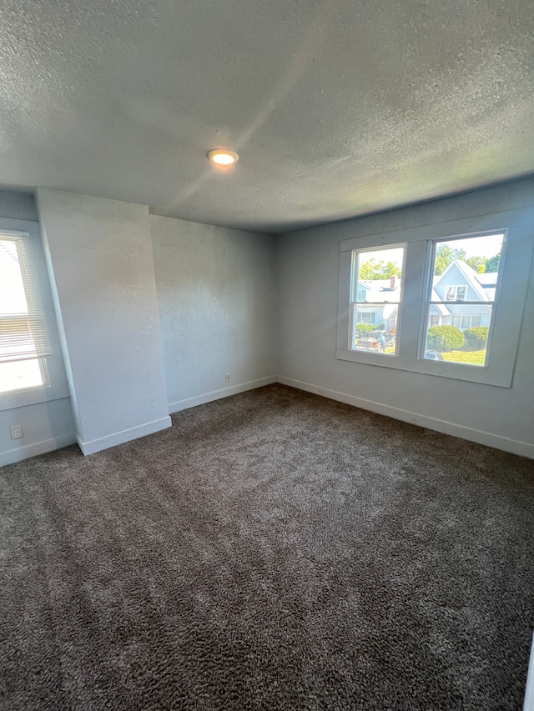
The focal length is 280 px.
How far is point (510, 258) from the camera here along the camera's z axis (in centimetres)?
254

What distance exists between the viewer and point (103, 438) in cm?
293

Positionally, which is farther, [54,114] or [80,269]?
[80,269]

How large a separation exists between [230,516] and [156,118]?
96.8 inches

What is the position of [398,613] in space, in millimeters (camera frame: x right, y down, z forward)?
(645, 1270, 1398)

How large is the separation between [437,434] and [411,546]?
169cm

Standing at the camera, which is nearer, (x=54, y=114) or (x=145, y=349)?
(x=54, y=114)

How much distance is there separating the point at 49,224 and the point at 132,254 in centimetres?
69

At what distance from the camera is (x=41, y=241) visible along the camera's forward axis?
8.73ft

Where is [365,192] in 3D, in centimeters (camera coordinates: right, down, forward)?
(93, -152, 267)

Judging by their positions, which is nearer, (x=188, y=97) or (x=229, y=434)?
(x=188, y=97)

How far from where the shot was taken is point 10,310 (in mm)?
2594

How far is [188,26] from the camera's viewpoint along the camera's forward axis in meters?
0.99

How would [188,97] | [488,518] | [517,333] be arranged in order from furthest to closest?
[517,333], [488,518], [188,97]

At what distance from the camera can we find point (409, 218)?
313 cm

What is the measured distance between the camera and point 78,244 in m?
2.61

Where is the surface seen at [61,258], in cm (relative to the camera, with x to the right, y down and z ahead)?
(-183, -86, 254)

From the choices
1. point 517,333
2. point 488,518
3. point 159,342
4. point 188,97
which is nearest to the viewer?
point 188,97

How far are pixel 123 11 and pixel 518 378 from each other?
3.52 m

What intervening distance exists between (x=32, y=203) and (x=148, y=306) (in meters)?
1.30

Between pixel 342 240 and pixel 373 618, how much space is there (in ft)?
12.1

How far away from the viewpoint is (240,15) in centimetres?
95

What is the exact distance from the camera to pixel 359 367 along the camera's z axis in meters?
3.84
